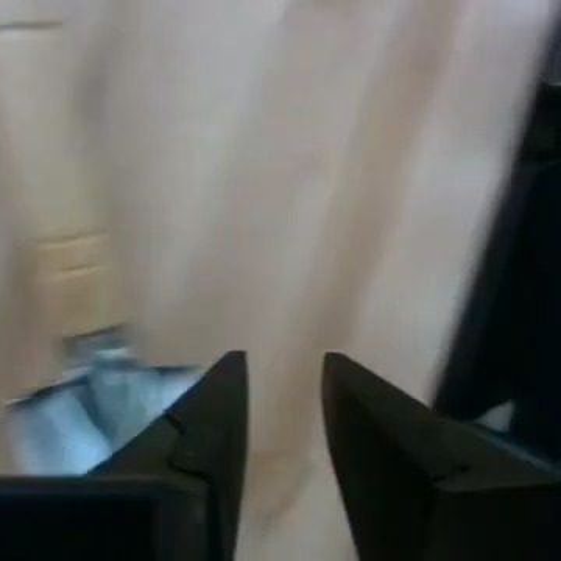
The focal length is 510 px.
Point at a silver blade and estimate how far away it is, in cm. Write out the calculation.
Location: (89, 412)
Edge pixels: (20, 465), (134, 359)
Size in the image = √((134 - 20)² + (465 - 359)²) = 156 px
Actual size ≈ 4.2 cm
Depth = focal length · actual size / size in the image = 510 · 4.2 / 156 = 13.7 cm
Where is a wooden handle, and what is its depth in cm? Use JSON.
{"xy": [42, 173], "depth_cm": 13.4}
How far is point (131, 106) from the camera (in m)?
0.15
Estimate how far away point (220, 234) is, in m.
0.18
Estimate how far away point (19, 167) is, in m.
0.13
